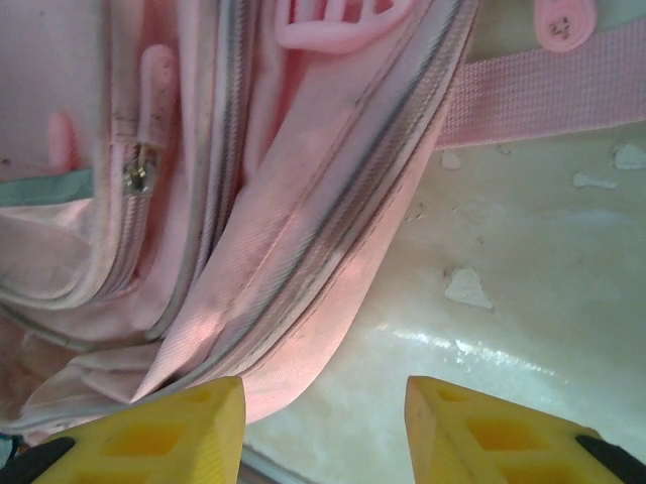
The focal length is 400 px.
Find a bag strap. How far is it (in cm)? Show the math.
Pixel: (535, 93)
Endpoints: (534, 50), (552, 134)
Span in the image = sqrt((552 - 534)**2 + (134 - 50)**2) = 86 px
True span ~ 2.5 cm
Distance = focal length * true span / span in the image = 400 * 2.5 / 86 = 11.6 cm
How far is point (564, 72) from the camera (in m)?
0.110
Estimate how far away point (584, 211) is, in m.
0.111
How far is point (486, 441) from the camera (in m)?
0.072
